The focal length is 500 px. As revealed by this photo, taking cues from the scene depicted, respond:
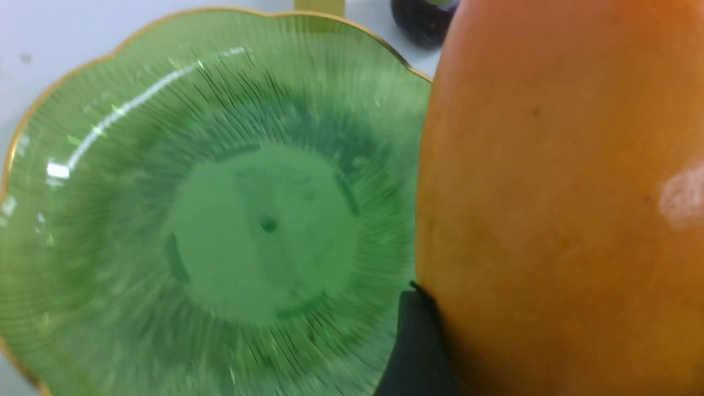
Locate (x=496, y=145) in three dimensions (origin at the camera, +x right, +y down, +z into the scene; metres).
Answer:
(0.024, -0.010, 0.085)

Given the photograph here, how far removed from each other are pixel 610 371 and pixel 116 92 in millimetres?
280

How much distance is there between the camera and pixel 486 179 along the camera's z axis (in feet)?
0.28

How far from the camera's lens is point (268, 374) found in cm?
24.2

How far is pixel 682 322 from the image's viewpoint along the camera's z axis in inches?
3.02

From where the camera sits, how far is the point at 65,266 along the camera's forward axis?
24.5 centimetres

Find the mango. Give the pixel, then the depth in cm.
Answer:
(561,193), 7.8 cm

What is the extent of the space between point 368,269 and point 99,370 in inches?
5.36

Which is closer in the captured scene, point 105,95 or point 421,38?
point 105,95

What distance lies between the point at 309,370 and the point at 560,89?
20.0cm

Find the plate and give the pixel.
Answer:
(165, 164)

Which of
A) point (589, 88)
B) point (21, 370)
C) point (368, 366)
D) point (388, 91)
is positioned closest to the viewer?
point (589, 88)

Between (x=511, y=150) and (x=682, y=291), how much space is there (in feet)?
0.11

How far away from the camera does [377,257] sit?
0.27m

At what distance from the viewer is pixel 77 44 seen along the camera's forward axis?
0.34 m

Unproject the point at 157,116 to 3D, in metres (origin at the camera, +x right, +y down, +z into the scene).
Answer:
(-0.117, -0.052, 0.295)

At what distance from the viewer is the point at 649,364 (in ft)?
0.26

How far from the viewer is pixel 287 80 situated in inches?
12.55

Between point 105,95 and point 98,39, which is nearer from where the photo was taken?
point 105,95
